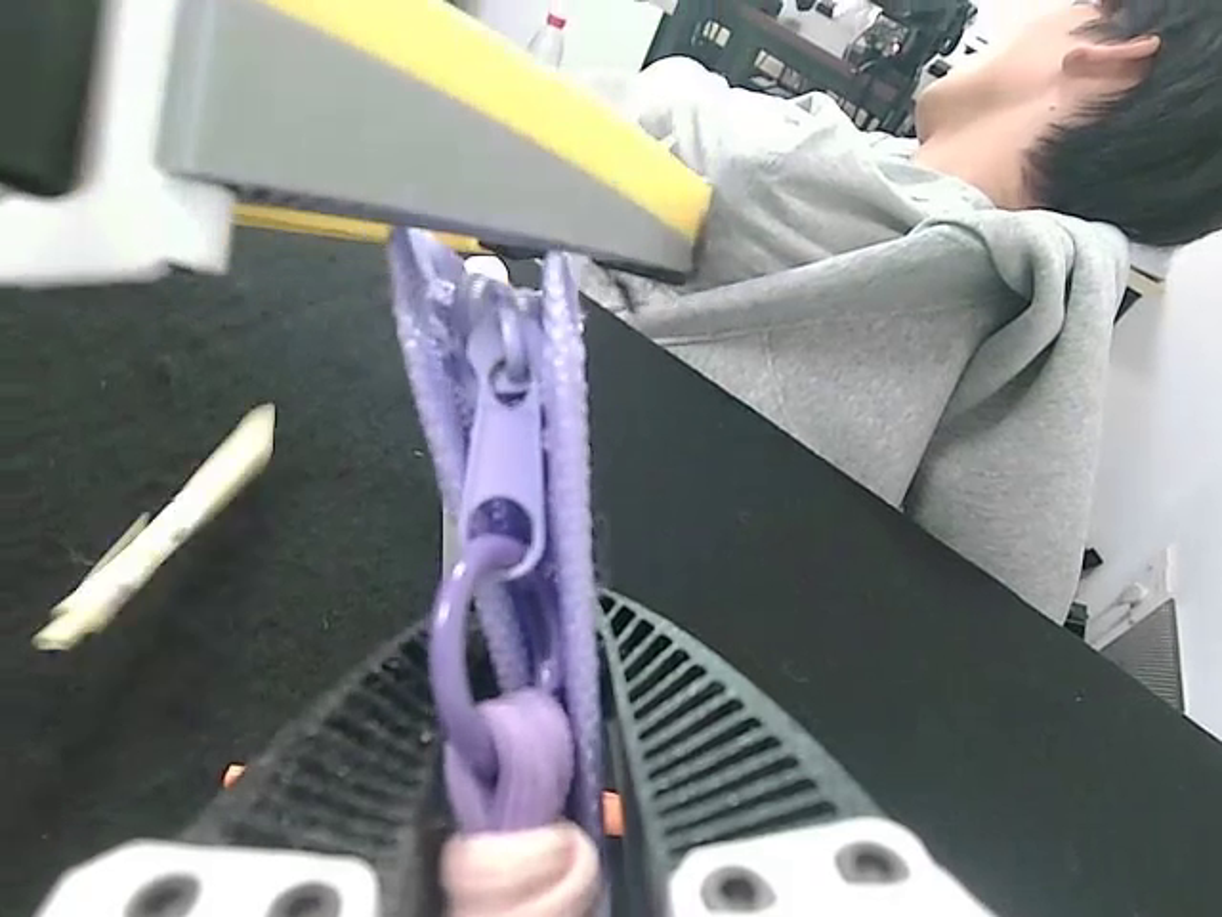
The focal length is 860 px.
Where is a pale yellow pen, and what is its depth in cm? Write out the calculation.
Pixel: (159, 533)
Edge pixels: (44, 650), (273, 423)
Size in pixels = √((273 − 44)² + (650 − 423)²) = 322 px
True size ≈ 12.9 cm
Depth = focal length × true size / size in pixels = 860 × 12.9 / 322 = 34.5 cm
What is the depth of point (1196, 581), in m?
1.18
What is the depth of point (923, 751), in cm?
37.6
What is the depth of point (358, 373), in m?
0.43
